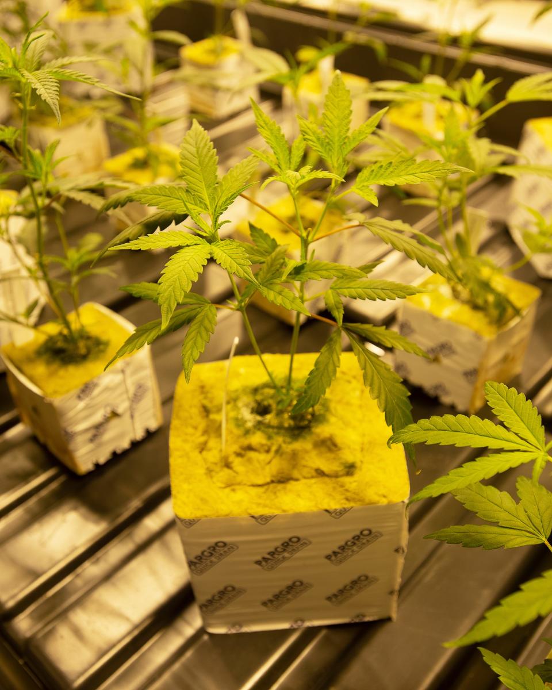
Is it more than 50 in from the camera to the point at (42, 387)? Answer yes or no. no
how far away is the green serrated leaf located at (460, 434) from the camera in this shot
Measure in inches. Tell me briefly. It's 15.4 in away.
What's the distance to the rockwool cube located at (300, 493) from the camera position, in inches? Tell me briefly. It's 19.0 in away.
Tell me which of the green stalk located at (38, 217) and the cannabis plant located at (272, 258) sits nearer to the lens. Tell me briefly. The cannabis plant is the nearer one.
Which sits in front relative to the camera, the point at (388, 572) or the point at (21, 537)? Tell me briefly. the point at (388, 572)
